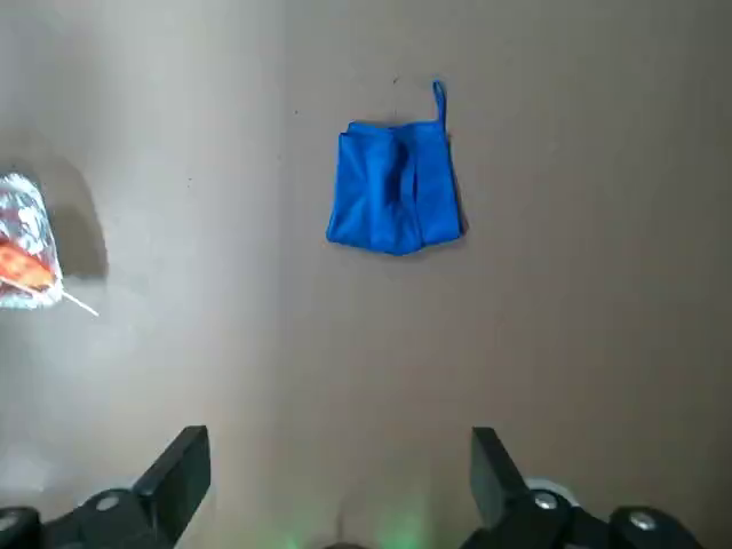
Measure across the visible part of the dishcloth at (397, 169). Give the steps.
Real size ≈ 14.2 cm
Edges: (335, 179), (452, 162)
Size in pixels = √((452 − 335)² + (179 − 162)²) = 118 px
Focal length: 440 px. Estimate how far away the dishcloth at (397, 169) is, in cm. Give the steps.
Depth = focal length × real size ÷ size in pixels = 440 × 14.2 ÷ 118 = 52.9 cm
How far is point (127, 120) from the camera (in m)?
0.526
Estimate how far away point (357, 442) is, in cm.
63.1
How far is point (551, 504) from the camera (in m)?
0.094
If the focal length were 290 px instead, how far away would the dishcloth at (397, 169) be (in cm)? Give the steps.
Depth = focal length × real size ÷ size in pixels = 290 × 14.2 ÷ 118 = 34.9 cm
